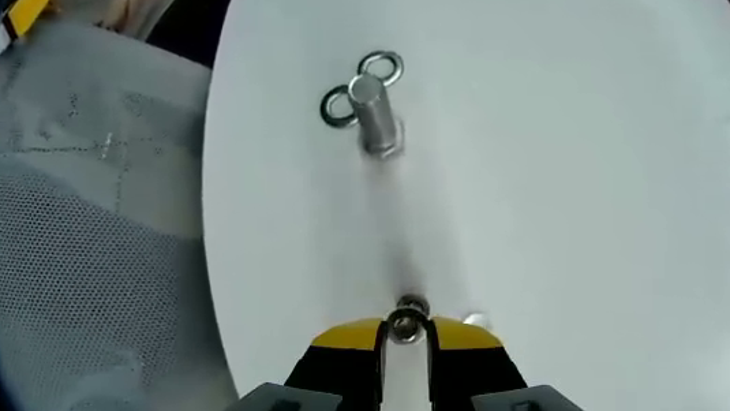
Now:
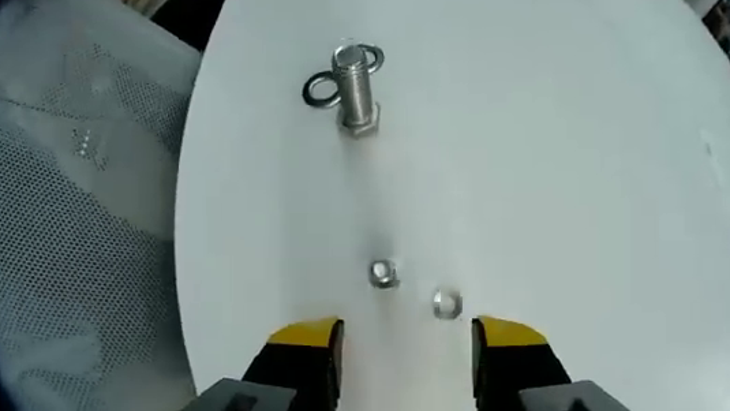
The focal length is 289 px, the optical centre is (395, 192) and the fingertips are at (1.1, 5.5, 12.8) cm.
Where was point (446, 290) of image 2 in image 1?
[470, 303]
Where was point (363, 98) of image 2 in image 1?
[385, 122]
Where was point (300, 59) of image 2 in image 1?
[314, 71]
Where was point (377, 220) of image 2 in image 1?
[402, 241]
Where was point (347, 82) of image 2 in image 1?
[367, 115]
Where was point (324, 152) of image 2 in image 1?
[345, 172]
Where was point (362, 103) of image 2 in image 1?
[384, 126]
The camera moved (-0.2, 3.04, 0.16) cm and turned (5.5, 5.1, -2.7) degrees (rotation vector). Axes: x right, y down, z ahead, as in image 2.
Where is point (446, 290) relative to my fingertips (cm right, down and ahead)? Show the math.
Match in image 1: (470, 303)
Lens distortion: too large to triangulate
Depth by eye ≈ 16.1 cm
Right of the camera ≈ 3.0 cm
Down from the camera ≈ 5.8 cm
From the fingertips = (right, down, depth) − fingertips = (3.0, 5.8, 16.1) − (1.1, 5.5, 12.8) = (1.9, 0.3, 3.3) cm
Between the fingers? no
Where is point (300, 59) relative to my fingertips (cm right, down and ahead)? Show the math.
Match in image 1: (314, 71)
Lens distortion: too large to triangulate
Depth by eye ≈ 21.8 cm
Right of the camera ≈ -8.1 cm
Down from the camera ≈ -11.3 cm
From the fingertips = (right, down, depth) − fingertips = (-8.1, -11.3, 21.8) − (1.1, 5.5, 12.8) = (-9.2, -16.8, 9.0) cm
Between the fingers? no
